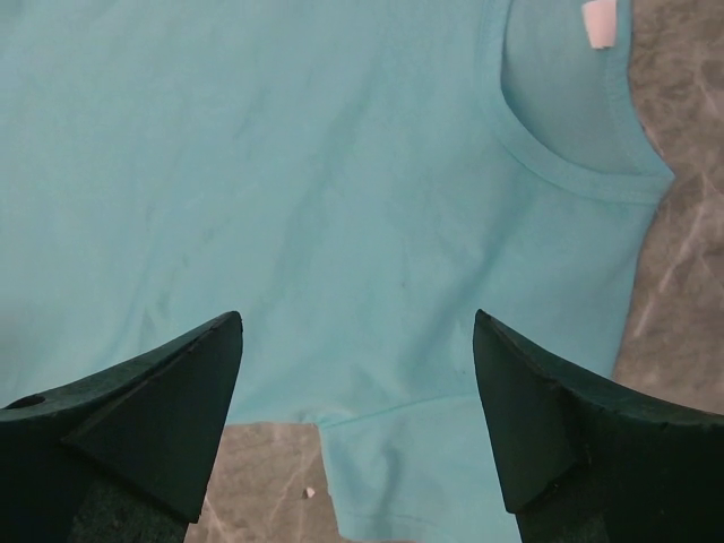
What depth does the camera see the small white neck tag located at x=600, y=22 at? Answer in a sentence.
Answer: From the viewpoint of this photo, the small white neck tag located at x=600, y=22 is 24.9 cm away.
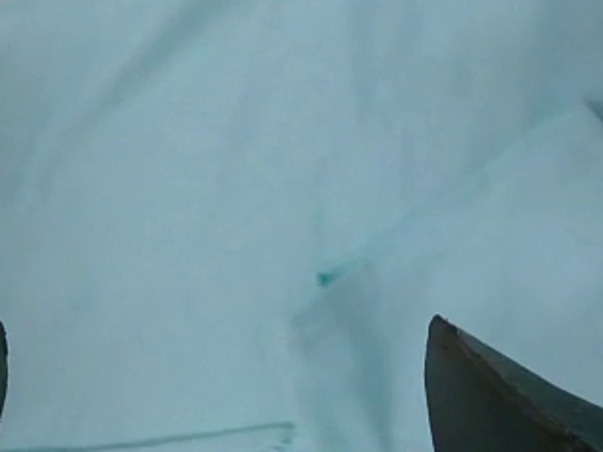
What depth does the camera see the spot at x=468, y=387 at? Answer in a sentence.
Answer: From the viewpoint of this photo, the spot at x=468, y=387 is 12.2 cm away.
